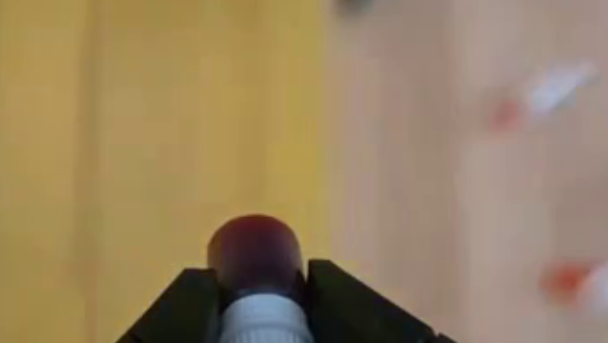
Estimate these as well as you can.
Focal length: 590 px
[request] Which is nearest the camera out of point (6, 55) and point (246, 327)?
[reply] It's point (246, 327).
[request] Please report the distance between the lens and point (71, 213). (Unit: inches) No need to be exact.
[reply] Close to 10 inches.
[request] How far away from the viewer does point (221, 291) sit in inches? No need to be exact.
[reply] Maybe 4 inches.
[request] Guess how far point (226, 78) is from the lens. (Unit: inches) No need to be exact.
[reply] 11 inches, roughly.
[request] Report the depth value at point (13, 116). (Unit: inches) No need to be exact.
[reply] Around 10 inches.
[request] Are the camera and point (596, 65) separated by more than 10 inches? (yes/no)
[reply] Yes.
